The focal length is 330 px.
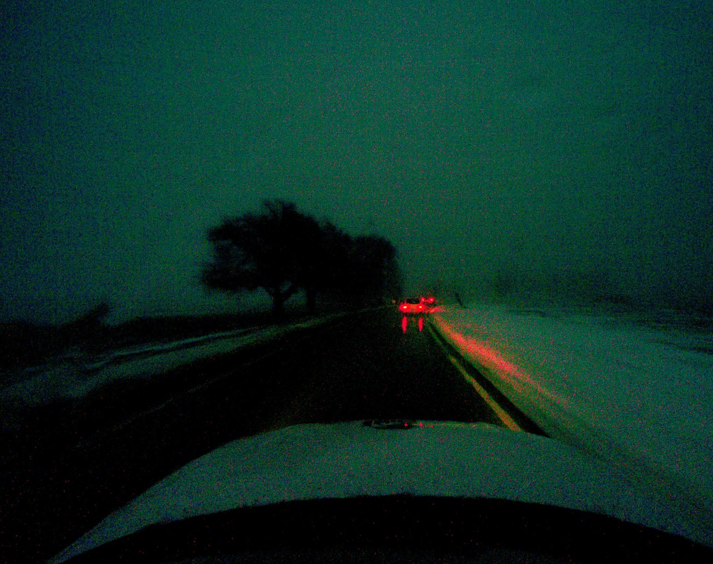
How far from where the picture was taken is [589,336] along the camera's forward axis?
38.3 ft

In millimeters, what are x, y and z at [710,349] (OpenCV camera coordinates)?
(9777, 1814, 8264)

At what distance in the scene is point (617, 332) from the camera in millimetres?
12491

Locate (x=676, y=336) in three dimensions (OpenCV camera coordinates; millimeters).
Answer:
(11845, 1953, 11174)

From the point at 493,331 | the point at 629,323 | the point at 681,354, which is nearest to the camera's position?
the point at 681,354

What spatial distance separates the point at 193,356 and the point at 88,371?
6.25ft

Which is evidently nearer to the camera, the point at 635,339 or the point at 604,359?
the point at 604,359

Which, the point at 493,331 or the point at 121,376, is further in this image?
the point at 493,331

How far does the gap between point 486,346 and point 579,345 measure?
343 centimetres

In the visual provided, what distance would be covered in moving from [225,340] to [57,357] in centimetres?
496

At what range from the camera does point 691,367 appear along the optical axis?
6513 mm

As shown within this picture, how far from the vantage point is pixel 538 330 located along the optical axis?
13928mm

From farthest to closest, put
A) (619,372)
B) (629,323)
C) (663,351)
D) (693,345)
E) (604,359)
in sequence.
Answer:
(629,323) > (693,345) > (663,351) > (604,359) > (619,372)

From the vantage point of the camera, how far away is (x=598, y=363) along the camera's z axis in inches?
266

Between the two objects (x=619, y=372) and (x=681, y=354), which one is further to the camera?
(x=681, y=354)

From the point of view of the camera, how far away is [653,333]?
1188 cm

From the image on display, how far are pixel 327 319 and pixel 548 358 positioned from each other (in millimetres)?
14675

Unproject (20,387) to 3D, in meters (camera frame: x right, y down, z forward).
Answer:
(-6.05, 1.90, 6.58)

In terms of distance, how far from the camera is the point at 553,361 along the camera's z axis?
6947 millimetres

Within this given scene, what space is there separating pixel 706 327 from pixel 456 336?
1155 cm

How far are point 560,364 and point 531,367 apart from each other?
41.9 inches

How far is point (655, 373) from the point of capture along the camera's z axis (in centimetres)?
603

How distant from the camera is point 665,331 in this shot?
12479 millimetres
